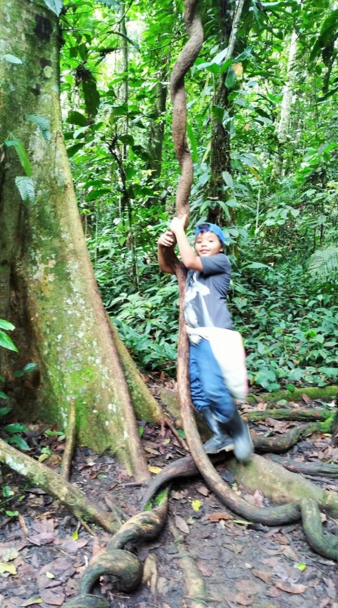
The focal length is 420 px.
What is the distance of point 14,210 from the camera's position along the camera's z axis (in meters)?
3.04

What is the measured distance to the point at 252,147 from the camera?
25.0 ft

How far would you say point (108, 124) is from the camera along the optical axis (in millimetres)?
5387

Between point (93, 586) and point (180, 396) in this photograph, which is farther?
point (180, 396)

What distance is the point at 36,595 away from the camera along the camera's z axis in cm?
207

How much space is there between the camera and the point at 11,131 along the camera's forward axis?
3.01 meters

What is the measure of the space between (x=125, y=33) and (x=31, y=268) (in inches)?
258

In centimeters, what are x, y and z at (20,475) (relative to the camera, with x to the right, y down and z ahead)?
(-93, 107, 260)

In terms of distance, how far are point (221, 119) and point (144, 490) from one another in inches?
155

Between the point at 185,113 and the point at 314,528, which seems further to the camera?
the point at 185,113

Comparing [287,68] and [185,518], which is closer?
[185,518]

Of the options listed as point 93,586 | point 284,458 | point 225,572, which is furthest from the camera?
point 284,458

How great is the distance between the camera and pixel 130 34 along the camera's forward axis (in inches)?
481

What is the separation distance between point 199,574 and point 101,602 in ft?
2.05

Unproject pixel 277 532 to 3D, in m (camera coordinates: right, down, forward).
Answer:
(0.72, 1.52, 2.78)

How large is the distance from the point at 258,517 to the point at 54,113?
10.8 feet

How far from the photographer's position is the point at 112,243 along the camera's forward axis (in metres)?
8.04

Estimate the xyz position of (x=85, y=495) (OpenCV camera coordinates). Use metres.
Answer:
(-0.53, 1.21, 2.64)

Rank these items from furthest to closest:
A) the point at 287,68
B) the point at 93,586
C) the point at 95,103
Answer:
the point at 287,68
the point at 95,103
the point at 93,586

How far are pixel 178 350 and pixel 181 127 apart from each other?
5.76 feet

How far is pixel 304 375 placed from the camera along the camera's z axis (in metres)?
4.98

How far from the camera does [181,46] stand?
265 inches

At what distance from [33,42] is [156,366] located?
10.5 ft
